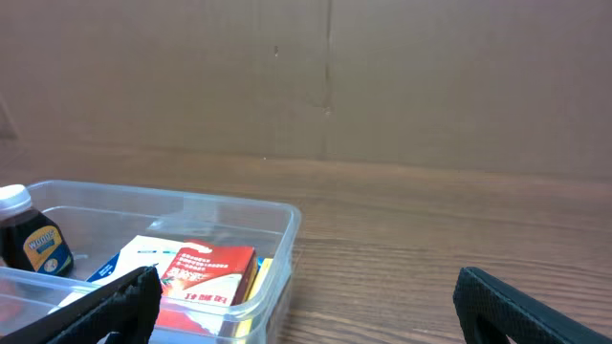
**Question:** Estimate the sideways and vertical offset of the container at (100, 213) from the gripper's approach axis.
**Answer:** left 239 mm; down 125 mm

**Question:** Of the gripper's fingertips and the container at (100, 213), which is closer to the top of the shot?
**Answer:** the container at (100, 213)

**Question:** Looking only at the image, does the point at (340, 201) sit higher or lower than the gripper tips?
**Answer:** higher

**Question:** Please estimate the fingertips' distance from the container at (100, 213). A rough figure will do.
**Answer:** ~357 mm

